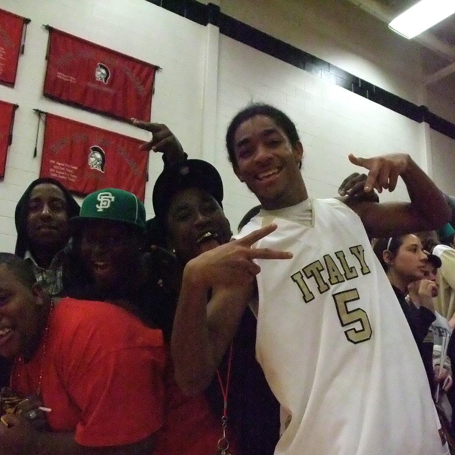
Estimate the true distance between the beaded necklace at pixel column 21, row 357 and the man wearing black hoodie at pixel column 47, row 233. roughly 2.1ft
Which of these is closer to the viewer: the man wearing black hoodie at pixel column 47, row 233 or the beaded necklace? the beaded necklace
